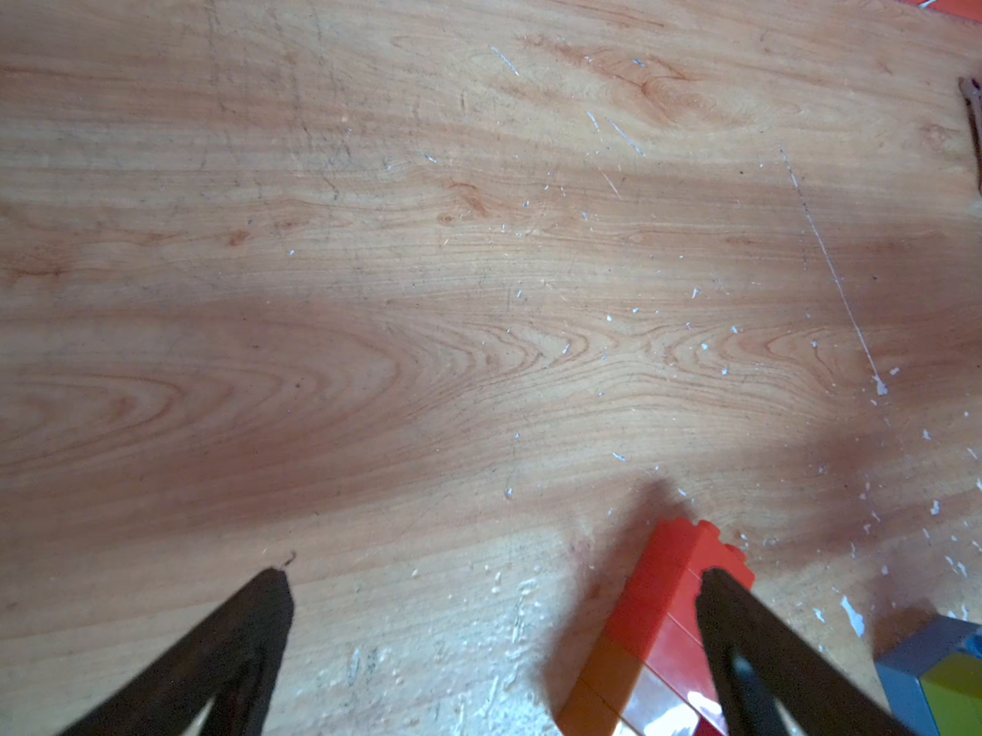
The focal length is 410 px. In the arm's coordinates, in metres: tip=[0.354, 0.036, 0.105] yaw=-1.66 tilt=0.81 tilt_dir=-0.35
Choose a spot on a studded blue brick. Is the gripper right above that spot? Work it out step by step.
Studded blue brick: at (948, 635)
Going straight down, the gripper lands at: (436, 546)
Offset right in the picture ≈ 0.281 m
Offset up in the picture ≈ -0.049 m
Picture right, in the arm's axes = (cos(yaw), sin(yaw)) = (cos(-1.66), sin(-1.66)) = (-0.089, -0.996)
Picture up, in the arm's axes = (-sin(yaw), cos(yaw)) = (0.996, -0.089)
Move = offset right * picture right + offset up * picture up = 0.281 * (-0.089, -0.996) + (-0.049) * (0.996, -0.089) = (-0.074, -0.276) m
New position = tip + move = (0.354, 0.036) + (-0.074, -0.276) = (0.280, -0.240) m
Length of the move = sqrt((-0.074)^2 + (-0.276)^2) = 0.286 m
Lined up (within 0.02 m)? 0.286 >= 0.02, so no
